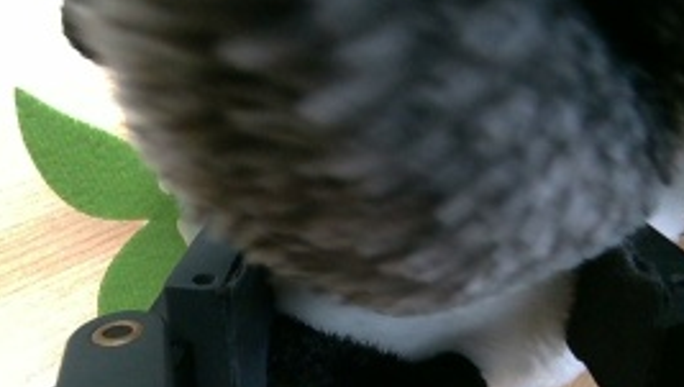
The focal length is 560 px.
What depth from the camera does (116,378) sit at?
0.063 meters

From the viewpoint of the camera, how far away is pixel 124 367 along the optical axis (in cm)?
6.5

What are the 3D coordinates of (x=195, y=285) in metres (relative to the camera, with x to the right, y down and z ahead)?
(-0.019, 0.012, 0.075)

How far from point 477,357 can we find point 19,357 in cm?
10.6

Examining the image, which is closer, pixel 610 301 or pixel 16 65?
pixel 610 301

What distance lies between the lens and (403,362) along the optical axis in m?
0.086

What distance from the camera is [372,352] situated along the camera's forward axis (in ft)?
0.283

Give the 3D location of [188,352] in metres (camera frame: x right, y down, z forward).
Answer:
(-0.021, 0.021, 0.075)

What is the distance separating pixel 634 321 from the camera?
0.250 feet

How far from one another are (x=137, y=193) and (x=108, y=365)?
8.3 centimetres

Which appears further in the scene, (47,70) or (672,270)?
(47,70)

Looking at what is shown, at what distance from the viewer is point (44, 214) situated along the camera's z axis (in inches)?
6.06

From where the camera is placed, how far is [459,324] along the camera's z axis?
0.279ft

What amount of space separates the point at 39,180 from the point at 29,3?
0.080 metres

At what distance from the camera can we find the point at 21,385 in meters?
0.126

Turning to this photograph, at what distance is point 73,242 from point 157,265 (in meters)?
0.032

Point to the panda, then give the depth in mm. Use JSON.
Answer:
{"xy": [434, 342], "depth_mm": 86}

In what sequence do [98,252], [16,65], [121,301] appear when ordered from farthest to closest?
[16,65]
[98,252]
[121,301]
